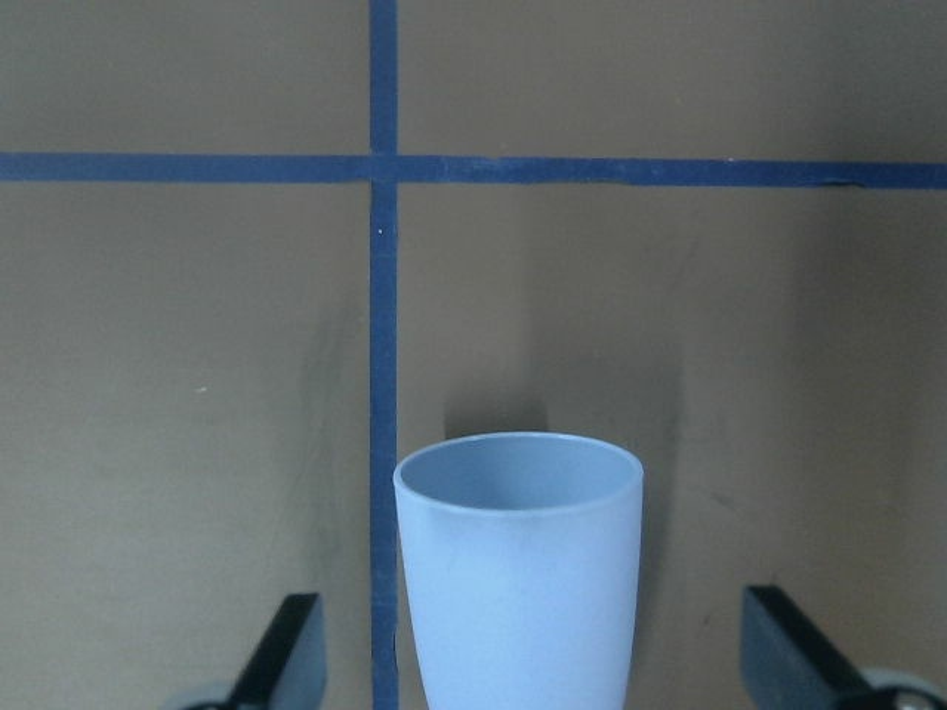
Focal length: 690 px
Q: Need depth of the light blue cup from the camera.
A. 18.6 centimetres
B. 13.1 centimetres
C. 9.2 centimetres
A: A
